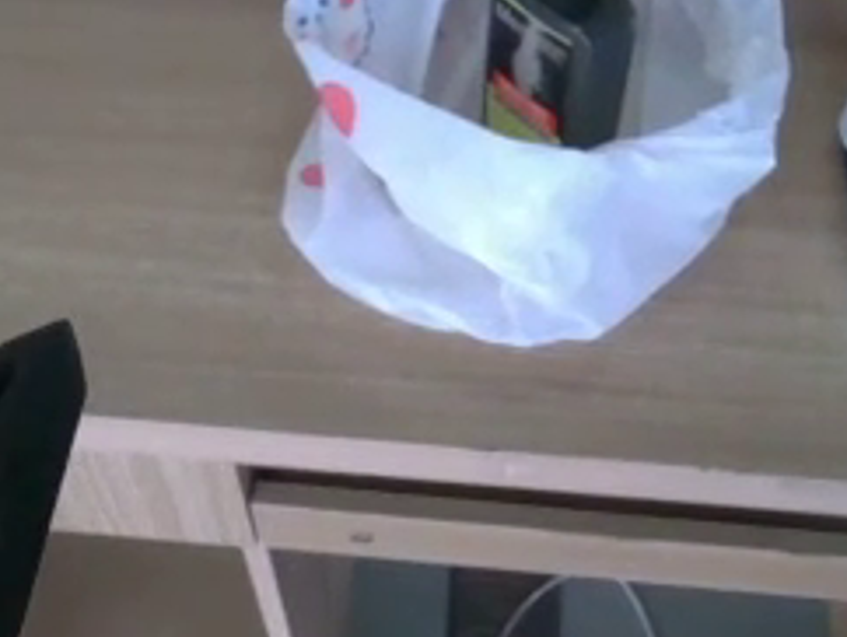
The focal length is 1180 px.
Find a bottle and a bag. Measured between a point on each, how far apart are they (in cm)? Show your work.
Bottle: pixel (561, 19), depth ≈ 46.8 cm
Bag: pixel (505, 239), depth ≈ 44.1 cm
Offset across the image ≈ 9.6 cm
Depth offset = 46.8 − 44.1 = 2.7 cm
Total distance = √(offset across the image² + depth offset²) = √(9.6² + 2.7²) = 10.0 cm
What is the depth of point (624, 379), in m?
0.48
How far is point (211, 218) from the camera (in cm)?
53.1
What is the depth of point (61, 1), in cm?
61.6
